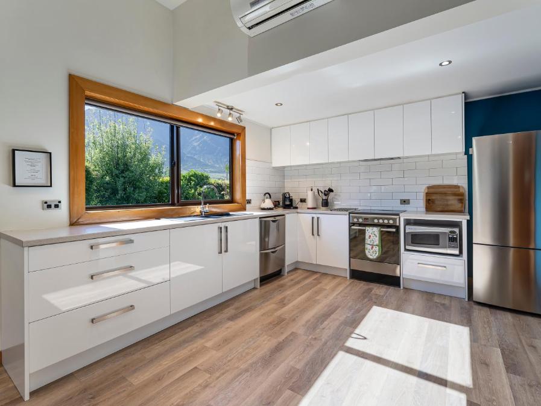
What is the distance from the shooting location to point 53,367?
1.65 meters

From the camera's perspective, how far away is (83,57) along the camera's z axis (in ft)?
7.32

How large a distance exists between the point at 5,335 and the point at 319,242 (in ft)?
10.4

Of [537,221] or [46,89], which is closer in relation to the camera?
[46,89]

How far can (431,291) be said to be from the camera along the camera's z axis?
3.13 metres

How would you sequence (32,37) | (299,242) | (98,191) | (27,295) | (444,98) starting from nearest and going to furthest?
1. (27,295)
2. (32,37)
3. (98,191)
4. (444,98)
5. (299,242)

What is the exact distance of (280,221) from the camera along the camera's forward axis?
3.61m

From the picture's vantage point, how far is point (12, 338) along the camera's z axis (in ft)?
5.45

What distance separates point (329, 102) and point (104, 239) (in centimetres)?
286

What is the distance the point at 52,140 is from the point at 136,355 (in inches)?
67.4

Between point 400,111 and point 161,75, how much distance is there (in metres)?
2.85

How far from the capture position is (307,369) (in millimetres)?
1765

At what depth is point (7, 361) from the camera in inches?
68.6

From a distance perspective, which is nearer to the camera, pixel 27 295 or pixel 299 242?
pixel 27 295

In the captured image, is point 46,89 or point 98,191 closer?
point 46,89

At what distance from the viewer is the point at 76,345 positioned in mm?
1686

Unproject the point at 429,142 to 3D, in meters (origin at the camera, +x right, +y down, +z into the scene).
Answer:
(1.91, -0.73, 3.28)

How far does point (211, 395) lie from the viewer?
154 cm

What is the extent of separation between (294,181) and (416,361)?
337 cm

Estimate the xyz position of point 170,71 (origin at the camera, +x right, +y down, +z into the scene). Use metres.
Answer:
(-1.06, -1.39, 2.90)

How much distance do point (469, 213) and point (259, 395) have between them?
329 centimetres

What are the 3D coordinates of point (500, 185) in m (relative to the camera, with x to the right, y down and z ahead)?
(2.20, -0.17, 2.62)

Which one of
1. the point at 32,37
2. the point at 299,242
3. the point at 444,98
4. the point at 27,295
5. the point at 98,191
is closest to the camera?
the point at 27,295
